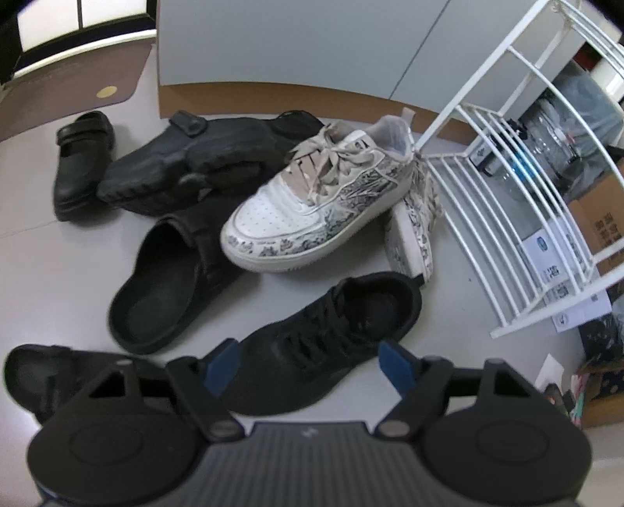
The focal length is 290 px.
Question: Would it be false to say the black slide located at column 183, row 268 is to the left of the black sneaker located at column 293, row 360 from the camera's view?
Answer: no

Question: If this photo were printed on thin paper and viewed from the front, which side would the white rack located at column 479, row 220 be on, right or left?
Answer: right

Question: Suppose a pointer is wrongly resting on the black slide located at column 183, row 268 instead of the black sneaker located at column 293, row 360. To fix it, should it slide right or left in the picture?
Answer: right

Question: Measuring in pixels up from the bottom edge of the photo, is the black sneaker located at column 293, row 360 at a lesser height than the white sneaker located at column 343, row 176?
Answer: yes

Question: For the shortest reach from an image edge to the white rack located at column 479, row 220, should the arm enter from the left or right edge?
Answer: right

